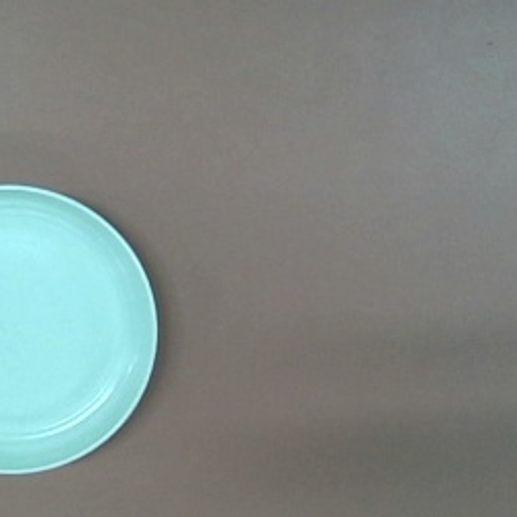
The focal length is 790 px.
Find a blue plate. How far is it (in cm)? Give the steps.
Pixel: (11, 323)
Endpoints: (9, 186), (9, 473)
Size in the image = 473 - 186 = 287 px
True size: about 19.8 cm
Distance = focal length * true size / size in the image = 790 * 19.8 / 287 = 54.5 cm
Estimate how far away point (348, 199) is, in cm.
55.5
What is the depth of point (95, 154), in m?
0.544
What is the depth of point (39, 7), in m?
0.529
